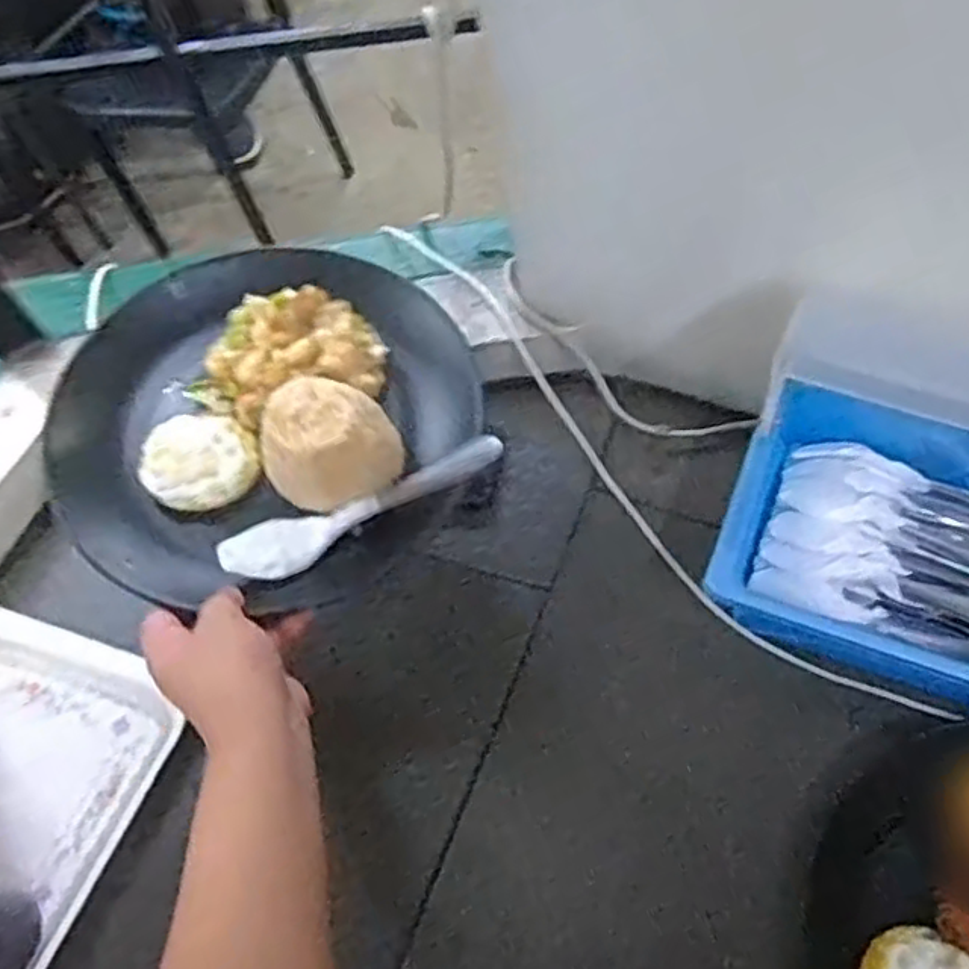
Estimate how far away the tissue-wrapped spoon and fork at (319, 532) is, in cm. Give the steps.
Endpoints: (221, 567), (503, 455)
Real span ≈ 19.9 cm
Span in the image = √((503 - 221)² + (567 - 455)²) = 303 px
Focal length ≈ 870 px
Distance = focal length × real span / span in the image = 870 × 19.9 / 303 = 57.1 cm
